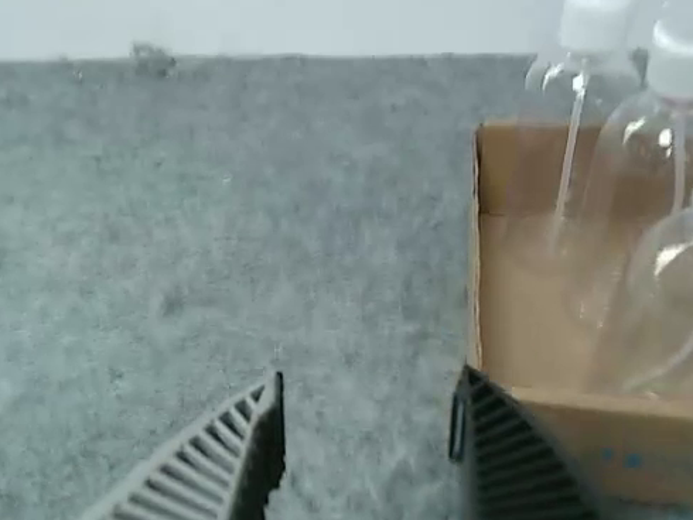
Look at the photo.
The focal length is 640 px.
Camera-to-pixel [359, 245] range? A rough figure will do.

358 millimetres

how far behind pixel [601, 427], depth-wise, is pixel [461, 101]? A rough figure will do.

238 millimetres

Who's farther from the camera here, pixel [686, 45] or pixel [532, 9]?

pixel [532, 9]

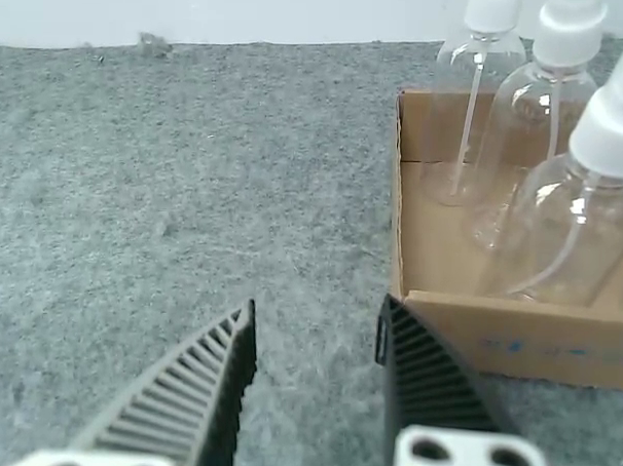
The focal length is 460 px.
Camera-to-pixel [314, 202] range? A rough figure will do.

335 millimetres

how far behind pixel [444, 320], depth-wise, is pixel [11, 83]? A rough figure will do.

244 millimetres

Who's farther from the camera here, pixel [307, 69] or pixel [89, 345]?

pixel [307, 69]

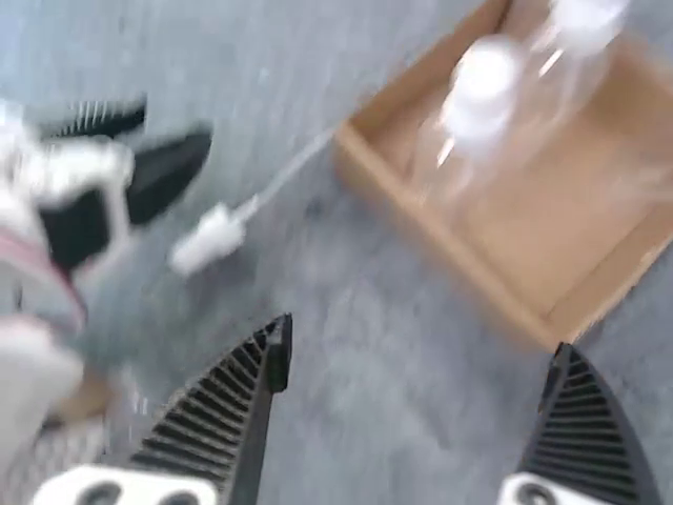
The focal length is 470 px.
Camera-to-pixel [208, 71] range? A rough figure will do.

374 millimetres

